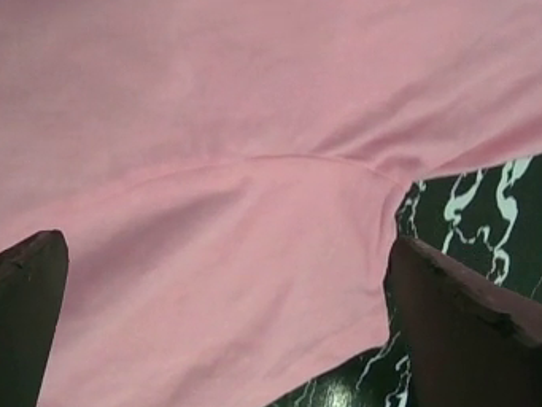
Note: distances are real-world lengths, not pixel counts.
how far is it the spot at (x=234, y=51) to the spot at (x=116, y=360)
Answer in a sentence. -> The segment joining the spot at (x=234, y=51) and the spot at (x=116, y=360) has a length of 145 mm.
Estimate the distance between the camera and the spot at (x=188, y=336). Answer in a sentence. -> The spot at (x=188, y=336) has a depth from the camera of 293 mm.
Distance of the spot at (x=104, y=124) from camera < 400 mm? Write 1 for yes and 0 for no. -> 1
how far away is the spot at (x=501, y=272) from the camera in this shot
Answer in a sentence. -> Measured from the camera, the spot at (x=501, y=272) is 407 mm away.
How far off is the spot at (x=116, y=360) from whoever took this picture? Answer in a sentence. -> Seen from the camera, the spot at (x=116, y=360) lies at a depth of 276 mm.
